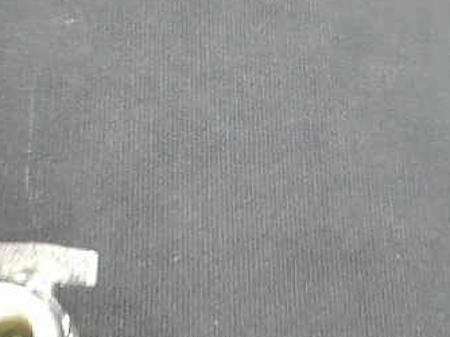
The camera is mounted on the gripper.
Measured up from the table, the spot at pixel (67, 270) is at 4.9 cm.
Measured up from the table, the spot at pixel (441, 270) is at 0.0 cm.
